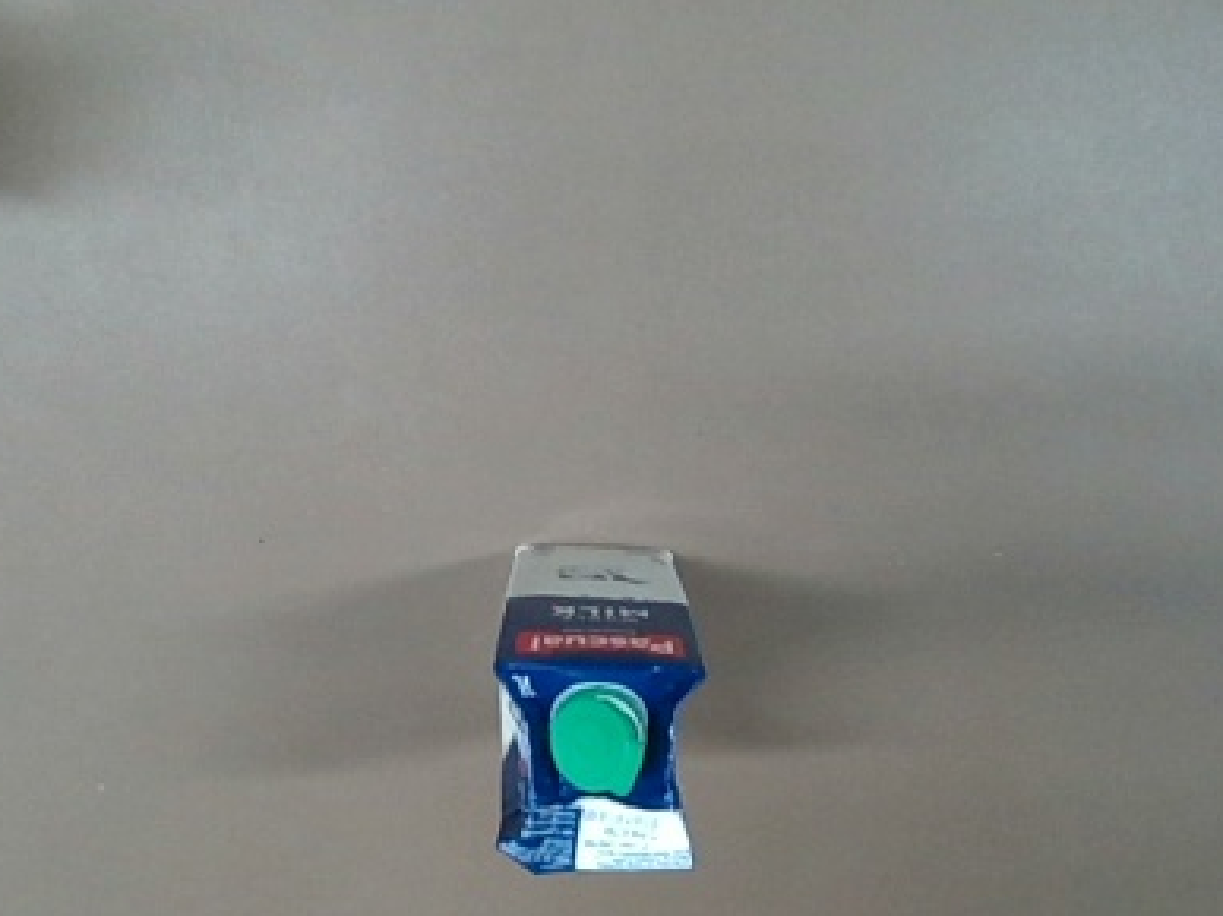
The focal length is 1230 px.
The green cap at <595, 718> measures 3.1 centimeters across.
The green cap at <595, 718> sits 39.8 centimeters from the camera.
